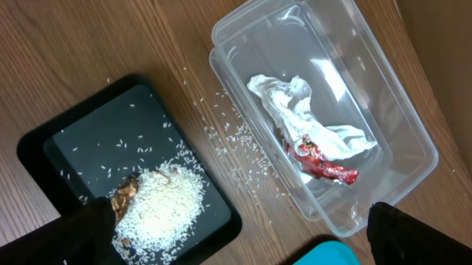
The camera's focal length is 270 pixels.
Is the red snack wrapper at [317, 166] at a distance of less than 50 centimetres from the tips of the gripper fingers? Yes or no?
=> yes
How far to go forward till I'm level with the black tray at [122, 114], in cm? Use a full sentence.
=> The approach-axis offset between the TCP and the black tray at [122, 114] is 27.6 centimetres.
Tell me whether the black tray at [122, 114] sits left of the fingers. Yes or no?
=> yes
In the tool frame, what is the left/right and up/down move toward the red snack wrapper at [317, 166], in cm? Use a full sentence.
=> The in-plane displacement from the gripper axis to the red snack wrapper at [317, 166] amounts to 11.2 centimetres right and 16.9 centimetres down.
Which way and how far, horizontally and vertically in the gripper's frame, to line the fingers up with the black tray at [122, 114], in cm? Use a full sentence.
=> Aligning the claw with the black tray at [122, 114] in the end effector's frame takes 17.4 centimetres left and 9.0 centimetres down.
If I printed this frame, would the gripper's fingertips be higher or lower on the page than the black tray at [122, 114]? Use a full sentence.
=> The gripper's fingertips are lower in the frame.
